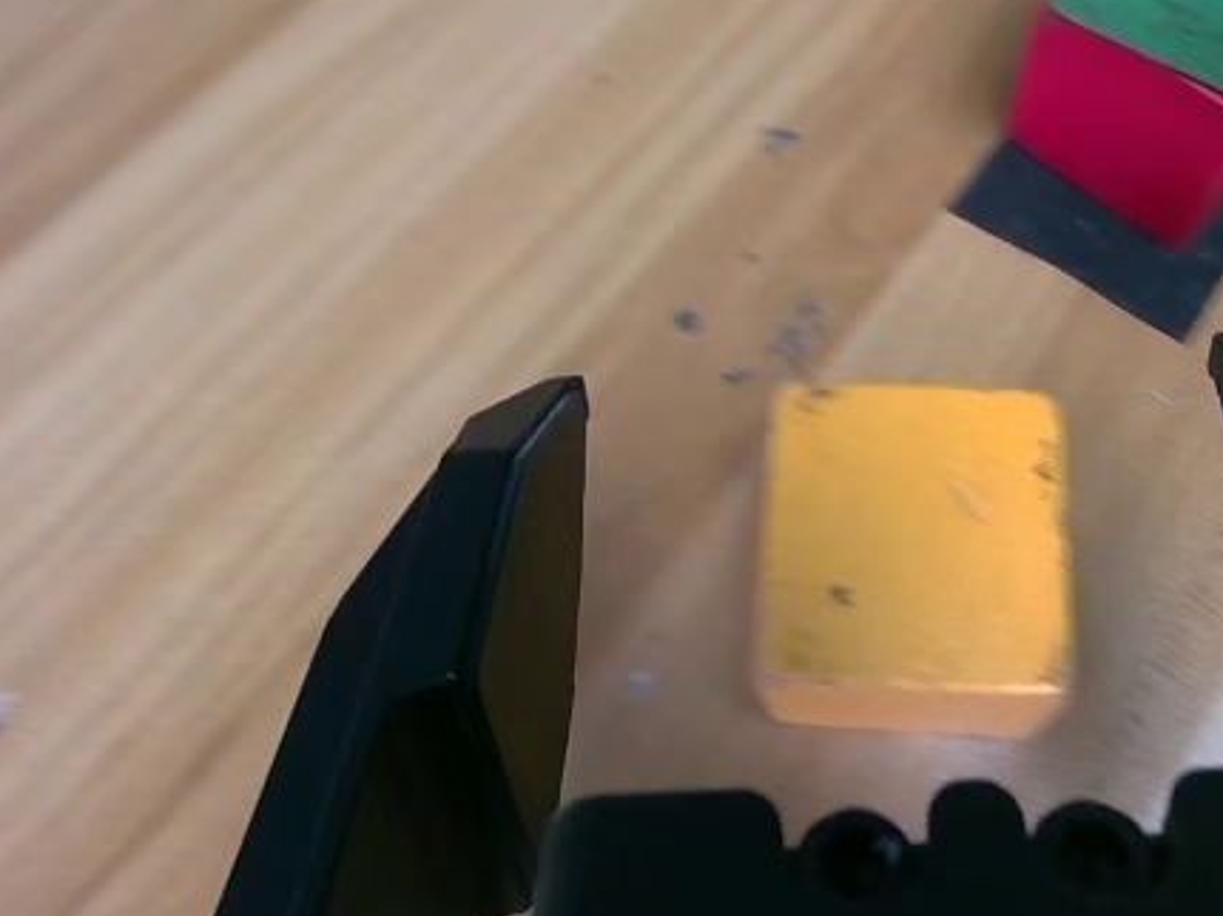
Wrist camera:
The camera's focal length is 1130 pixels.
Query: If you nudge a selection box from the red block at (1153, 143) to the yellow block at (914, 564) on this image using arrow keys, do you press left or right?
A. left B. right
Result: A.
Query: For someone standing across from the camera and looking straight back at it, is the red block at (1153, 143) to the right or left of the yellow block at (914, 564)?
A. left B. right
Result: A.
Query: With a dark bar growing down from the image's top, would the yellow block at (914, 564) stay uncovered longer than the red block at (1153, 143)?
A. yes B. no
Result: A.
